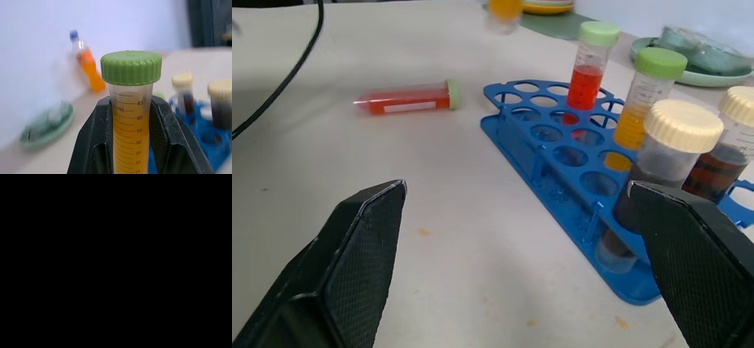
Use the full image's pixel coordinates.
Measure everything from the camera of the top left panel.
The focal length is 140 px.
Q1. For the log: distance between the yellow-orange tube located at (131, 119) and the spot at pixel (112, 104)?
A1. Approximately 1.5 centimeters

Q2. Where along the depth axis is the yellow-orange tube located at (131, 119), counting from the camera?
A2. Approximately 8.2 centimeters

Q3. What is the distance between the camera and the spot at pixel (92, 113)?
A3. Approximately 7.6 centimeters

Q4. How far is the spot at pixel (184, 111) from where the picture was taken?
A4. Approximately 26.1 centimeters

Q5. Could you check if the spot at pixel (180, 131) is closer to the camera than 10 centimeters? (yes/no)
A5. Yes

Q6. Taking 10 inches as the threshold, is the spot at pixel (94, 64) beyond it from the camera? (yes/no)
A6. Yes

